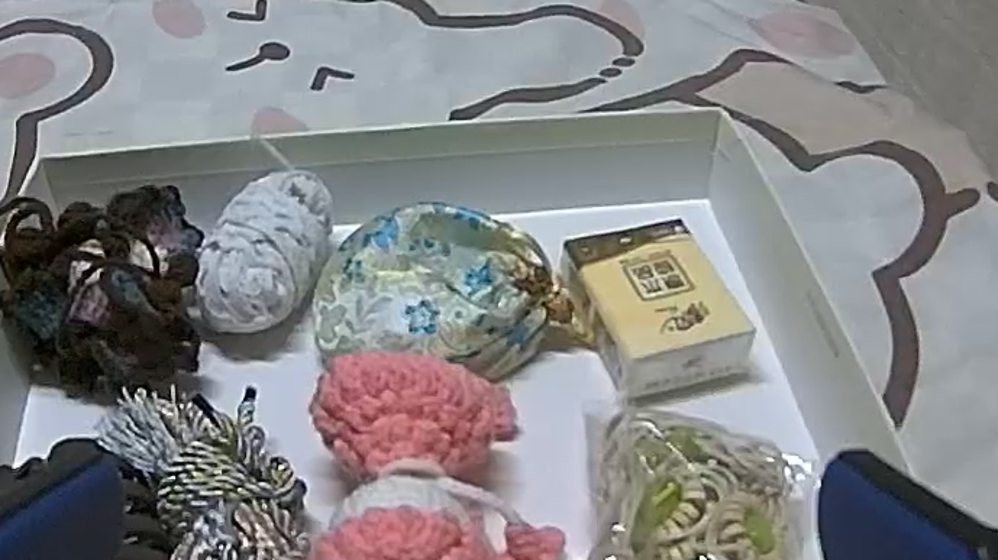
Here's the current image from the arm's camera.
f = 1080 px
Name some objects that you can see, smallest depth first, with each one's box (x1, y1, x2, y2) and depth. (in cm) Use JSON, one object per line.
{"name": "yellow small box", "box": [563, 220, 755, 399], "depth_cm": 40.3}
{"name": "white yarn ball", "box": [196, 171, 333, 334], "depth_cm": 42.4}

